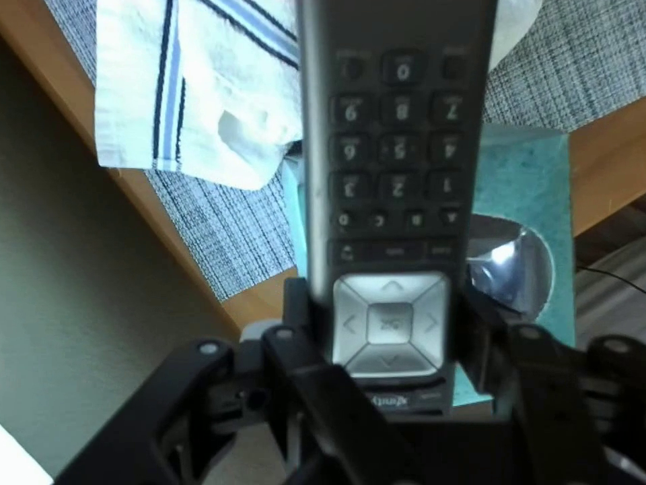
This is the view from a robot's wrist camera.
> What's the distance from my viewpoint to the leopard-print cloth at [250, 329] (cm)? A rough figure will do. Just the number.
Not in view.
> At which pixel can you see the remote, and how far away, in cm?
[393, 203], 13cm
